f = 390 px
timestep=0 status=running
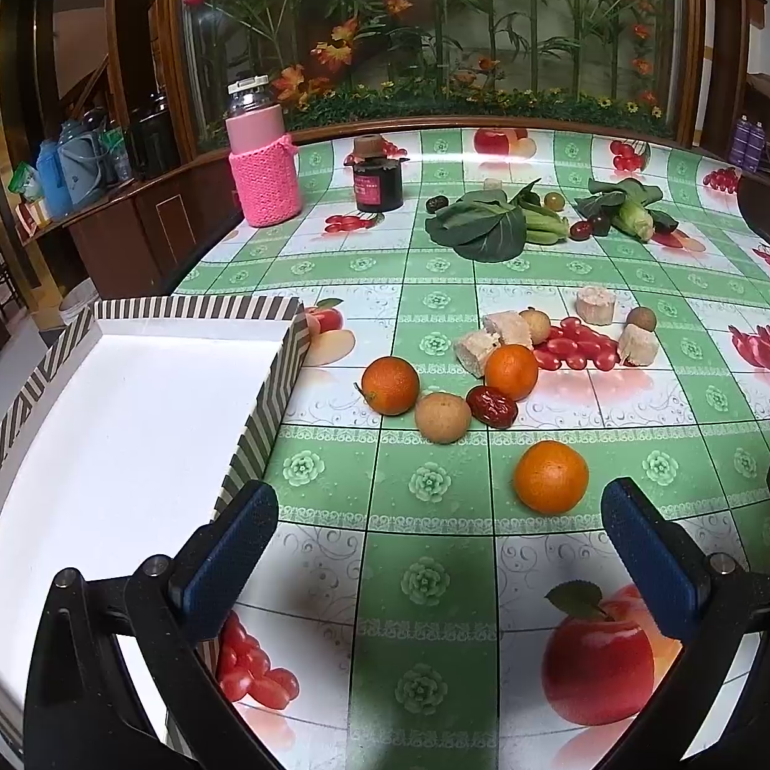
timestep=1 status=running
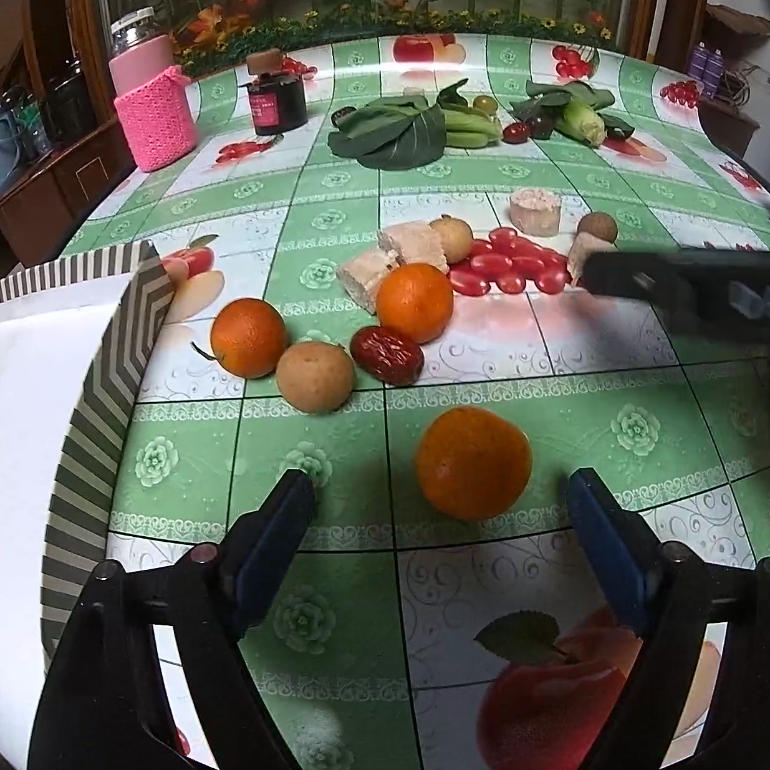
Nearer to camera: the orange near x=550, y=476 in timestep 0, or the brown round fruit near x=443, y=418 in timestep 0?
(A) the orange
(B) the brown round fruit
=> (A)
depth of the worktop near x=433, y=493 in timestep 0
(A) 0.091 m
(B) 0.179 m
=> (B)
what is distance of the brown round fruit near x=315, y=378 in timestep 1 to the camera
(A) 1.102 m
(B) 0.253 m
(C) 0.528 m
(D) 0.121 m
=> (D)
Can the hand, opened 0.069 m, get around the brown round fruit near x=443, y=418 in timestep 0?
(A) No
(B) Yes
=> (B)
